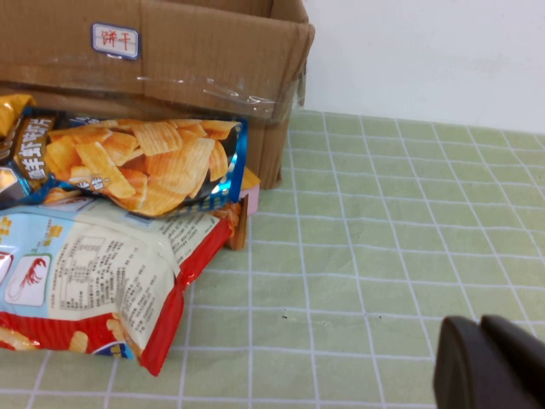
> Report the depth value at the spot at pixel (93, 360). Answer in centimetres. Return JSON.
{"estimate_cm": 37.0}
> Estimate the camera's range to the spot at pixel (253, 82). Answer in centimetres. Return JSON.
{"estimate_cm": 44.6}
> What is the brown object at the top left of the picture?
It is a cardboard box.
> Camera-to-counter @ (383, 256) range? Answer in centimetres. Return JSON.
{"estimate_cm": 49.9}
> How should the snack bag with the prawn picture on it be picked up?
Grip it gently to avoid crushing the contents.
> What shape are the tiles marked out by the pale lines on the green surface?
Roughly square.
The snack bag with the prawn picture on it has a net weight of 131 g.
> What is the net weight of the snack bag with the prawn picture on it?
Its net weight is 131 g.
